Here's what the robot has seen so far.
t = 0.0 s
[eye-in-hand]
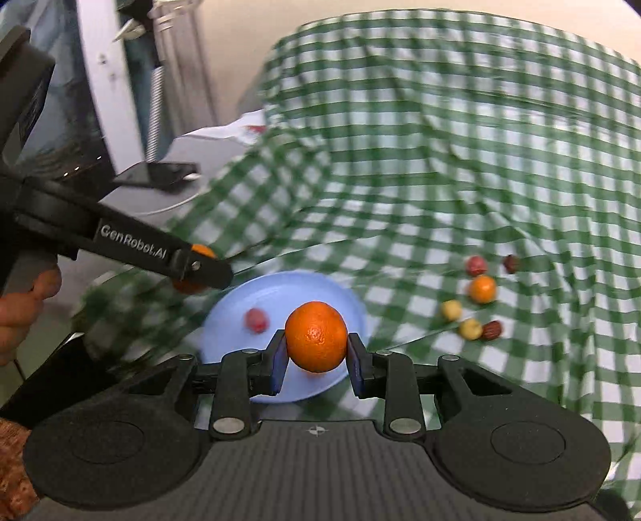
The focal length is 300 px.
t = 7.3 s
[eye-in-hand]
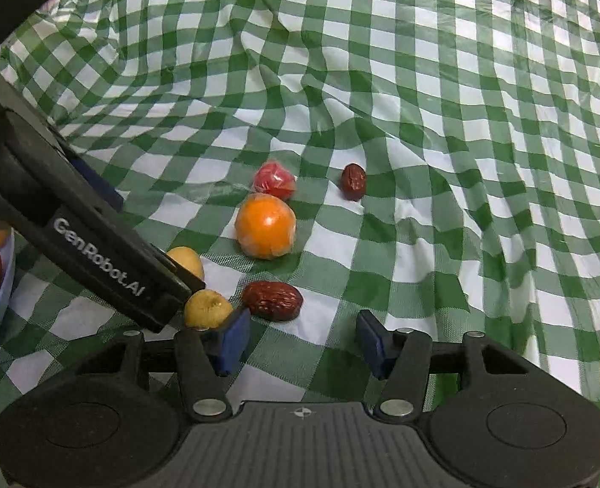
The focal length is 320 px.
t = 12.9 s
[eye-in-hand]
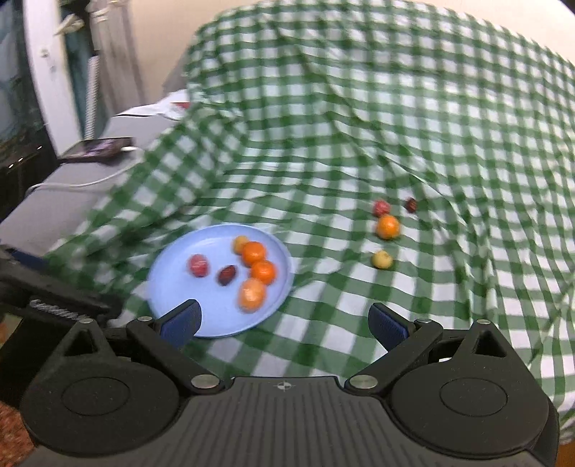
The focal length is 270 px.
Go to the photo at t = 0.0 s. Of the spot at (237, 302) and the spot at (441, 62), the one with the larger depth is the spot at (441, 62).
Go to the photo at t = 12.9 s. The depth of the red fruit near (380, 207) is 447 mm.
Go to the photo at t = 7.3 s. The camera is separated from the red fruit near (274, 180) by 230 mm.
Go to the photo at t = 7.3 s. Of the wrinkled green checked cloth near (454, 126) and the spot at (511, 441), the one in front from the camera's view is the spot at (511, 441).
